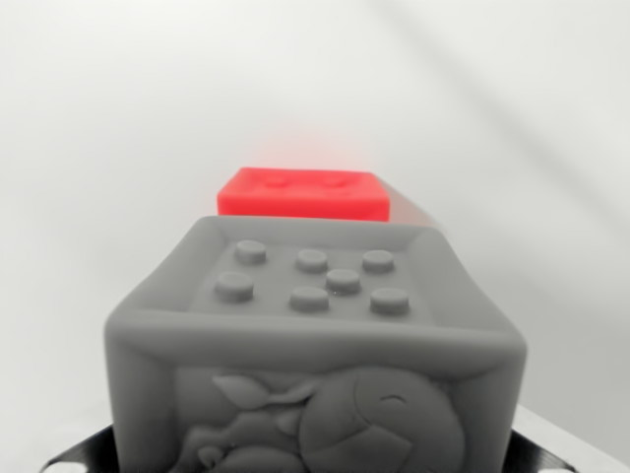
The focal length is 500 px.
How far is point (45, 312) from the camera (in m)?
0.216
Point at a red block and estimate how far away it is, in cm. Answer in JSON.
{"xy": [259, 191], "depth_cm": 15.9}
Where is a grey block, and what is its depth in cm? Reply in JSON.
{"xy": [311, 345], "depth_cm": 6.7}
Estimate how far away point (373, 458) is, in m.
0.072
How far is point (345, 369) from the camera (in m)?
0.068
